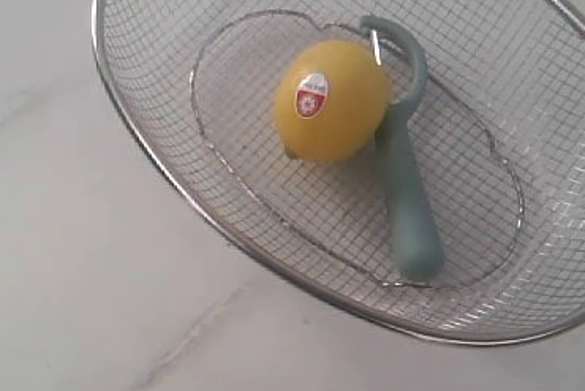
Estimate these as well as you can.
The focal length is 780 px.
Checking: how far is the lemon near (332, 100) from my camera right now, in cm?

Measured from the camera, the lemon near (332, 100) is 39.6 cm away.

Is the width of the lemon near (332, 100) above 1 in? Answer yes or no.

yes

